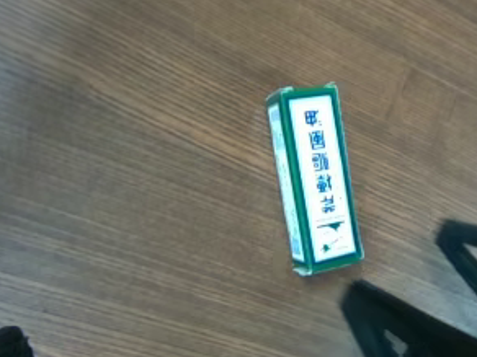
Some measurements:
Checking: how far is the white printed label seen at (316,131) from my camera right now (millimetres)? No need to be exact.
272
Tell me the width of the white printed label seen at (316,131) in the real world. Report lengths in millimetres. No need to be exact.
23
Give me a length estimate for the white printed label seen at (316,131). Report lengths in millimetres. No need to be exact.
83
